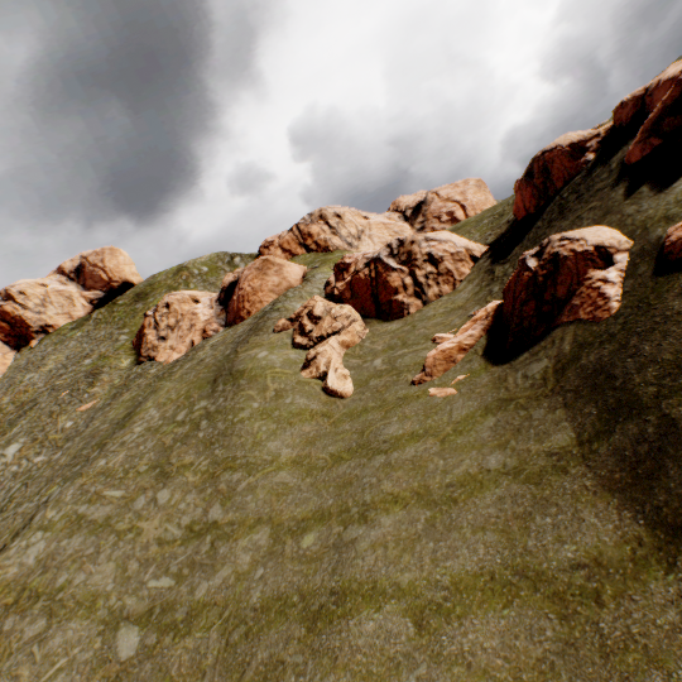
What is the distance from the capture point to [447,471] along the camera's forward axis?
12.6m

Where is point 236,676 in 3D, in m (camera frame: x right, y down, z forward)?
(-2.61, 8.41, 10.46)

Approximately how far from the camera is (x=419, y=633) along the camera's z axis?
342 inches

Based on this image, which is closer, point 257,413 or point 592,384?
point 592,384

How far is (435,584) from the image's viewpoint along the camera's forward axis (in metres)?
9.52

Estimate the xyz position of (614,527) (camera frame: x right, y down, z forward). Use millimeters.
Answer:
(5539, 3759, 8080)

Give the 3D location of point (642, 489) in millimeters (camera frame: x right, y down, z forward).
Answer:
(6159, 3021, 8119)

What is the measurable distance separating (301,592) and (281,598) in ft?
2.54

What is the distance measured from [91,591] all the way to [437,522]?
46.3 ft

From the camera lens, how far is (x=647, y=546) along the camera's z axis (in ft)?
24.3

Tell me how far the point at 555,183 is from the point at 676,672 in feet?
83.5

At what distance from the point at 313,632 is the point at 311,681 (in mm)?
1163

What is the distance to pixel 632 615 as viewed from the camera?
6.75m

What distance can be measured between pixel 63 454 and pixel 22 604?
17.7m

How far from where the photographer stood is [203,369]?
103ft

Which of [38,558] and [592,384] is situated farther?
[38,558]

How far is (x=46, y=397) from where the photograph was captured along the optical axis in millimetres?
46502

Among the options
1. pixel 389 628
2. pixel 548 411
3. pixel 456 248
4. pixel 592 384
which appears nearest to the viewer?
pixel 389 628

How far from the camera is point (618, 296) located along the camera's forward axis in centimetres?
1250

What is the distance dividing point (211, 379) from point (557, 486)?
2311 cm

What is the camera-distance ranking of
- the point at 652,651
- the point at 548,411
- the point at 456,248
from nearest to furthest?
the point at 652,651 < the point at 548,411 < the point at 456,248

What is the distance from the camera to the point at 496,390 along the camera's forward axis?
48.0 feet

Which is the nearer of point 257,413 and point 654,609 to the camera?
point 654,609
